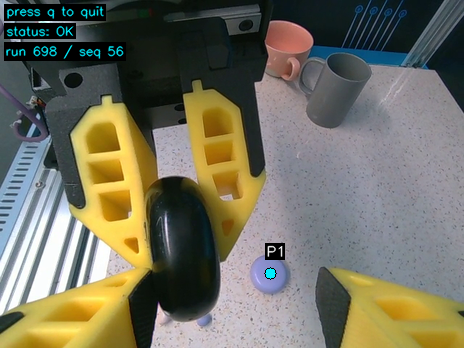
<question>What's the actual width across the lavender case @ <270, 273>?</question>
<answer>0.050 m</answer>
